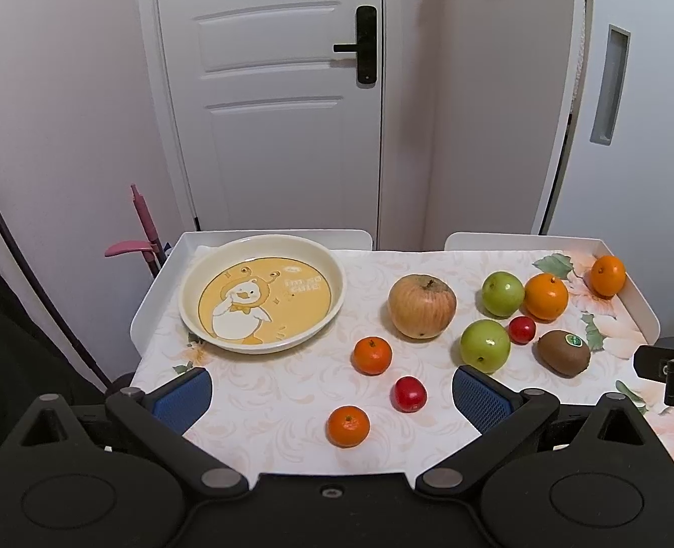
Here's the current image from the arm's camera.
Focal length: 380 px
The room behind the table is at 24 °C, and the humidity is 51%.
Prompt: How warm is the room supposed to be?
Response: 24 °C

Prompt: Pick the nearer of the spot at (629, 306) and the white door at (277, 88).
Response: It's the spot at (629, 306).

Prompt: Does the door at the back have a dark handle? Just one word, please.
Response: Yes

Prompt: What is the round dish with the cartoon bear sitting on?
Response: It is sitting on the table covered with a pale floral cloth.

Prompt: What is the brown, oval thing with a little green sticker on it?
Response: A kiwi

